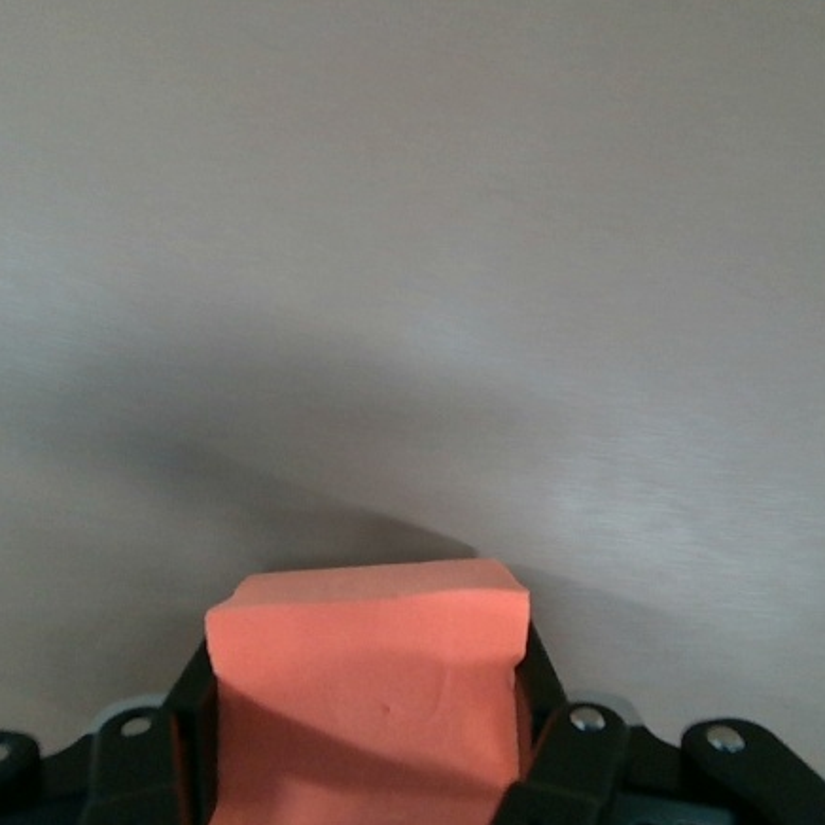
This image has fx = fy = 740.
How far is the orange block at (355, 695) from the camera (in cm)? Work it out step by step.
True span ≈ 5.3 cm
Edge pixels: (220, 695), (513, 695)
Apparent span = 513 - 220 = 293 px
Depth = focal length * true span / apparent span = 740 * 5.3 / 293 = 13.4 cm
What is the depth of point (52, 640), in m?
0.200
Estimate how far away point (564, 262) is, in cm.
20.8
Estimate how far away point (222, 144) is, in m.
0.215
